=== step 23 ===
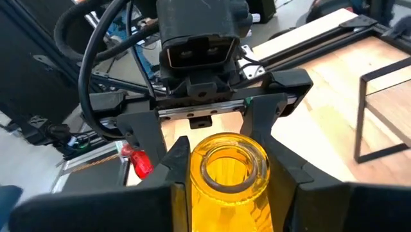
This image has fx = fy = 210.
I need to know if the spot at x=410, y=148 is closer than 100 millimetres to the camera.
no
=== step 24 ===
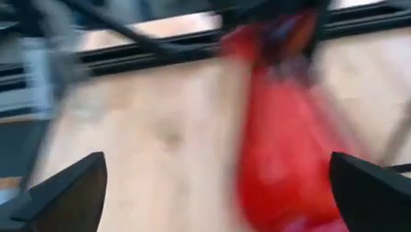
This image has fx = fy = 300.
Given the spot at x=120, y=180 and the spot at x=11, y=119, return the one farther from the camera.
the spot at x=11, y=119
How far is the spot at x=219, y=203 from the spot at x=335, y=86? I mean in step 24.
282 millimetres
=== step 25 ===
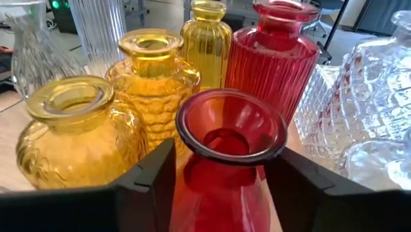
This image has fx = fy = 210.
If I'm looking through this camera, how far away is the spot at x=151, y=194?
59 millimetres
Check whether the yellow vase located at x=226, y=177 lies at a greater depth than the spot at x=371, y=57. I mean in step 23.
no
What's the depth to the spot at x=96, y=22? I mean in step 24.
546 millimetres
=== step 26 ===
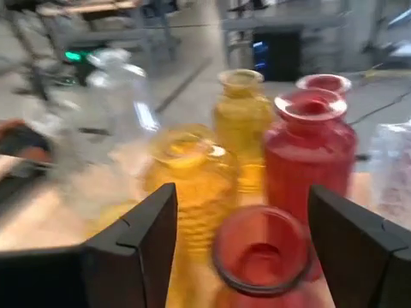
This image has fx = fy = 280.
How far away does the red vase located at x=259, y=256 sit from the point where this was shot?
131 millimetres
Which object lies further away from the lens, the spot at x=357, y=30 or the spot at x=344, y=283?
the spot at x=357, y=30
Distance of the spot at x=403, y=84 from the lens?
2291 millimetres
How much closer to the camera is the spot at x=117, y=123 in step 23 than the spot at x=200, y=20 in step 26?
4530 millimetres
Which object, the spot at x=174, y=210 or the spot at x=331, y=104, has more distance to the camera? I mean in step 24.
the spot at x=331, y=104
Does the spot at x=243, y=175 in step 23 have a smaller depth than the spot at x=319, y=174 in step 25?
no
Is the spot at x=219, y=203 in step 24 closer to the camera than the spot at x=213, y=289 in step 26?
no
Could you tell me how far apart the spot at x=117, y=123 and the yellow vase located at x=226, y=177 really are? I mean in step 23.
105 millimetres
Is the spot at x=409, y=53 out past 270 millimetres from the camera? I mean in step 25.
no
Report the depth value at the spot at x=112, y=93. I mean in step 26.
270 millimetres
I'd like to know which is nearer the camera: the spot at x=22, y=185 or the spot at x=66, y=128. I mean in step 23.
the spot at x=66, y=128
